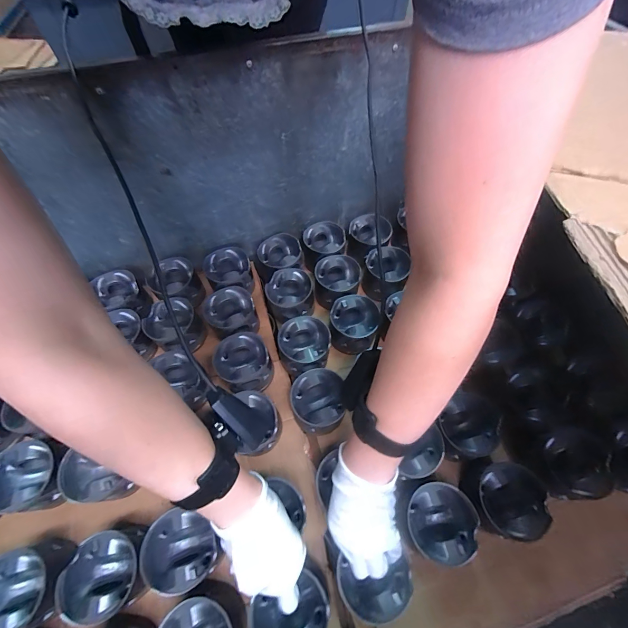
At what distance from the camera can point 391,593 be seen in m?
0.351

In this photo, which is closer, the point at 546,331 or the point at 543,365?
the point at 543,365

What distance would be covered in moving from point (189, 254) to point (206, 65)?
1.050ft

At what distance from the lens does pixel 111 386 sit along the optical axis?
20.3cm

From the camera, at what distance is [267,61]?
409 millimetres

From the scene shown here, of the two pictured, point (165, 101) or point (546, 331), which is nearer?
point (165, 101)

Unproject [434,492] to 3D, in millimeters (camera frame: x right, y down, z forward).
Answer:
(158, 233, 404)

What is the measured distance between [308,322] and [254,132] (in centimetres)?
31.6

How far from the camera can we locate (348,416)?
1.677 ft

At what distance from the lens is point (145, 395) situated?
0.225m

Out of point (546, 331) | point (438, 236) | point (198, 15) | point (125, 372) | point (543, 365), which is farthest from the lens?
point (546, 331)

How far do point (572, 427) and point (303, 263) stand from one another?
53.6 centimetres

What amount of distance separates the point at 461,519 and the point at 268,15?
0.593m

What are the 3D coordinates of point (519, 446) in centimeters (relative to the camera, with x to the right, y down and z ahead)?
(29.0, 18.8, 43.7)

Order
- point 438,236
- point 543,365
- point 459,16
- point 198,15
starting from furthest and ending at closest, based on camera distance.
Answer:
1. point 543,365
2. point 198,15
3. point 438,236
4. point 459,16

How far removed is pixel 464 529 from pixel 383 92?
64.1 centimetres

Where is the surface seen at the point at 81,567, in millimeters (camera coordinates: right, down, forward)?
(-287, 313, 382)

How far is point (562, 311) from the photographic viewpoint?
51.0 cm

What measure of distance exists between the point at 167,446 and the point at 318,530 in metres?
0.324

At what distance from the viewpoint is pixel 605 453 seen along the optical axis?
0.421 m

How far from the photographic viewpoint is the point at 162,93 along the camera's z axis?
405mm

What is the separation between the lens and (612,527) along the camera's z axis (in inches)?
16.60

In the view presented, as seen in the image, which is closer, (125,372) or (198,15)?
(125,372)
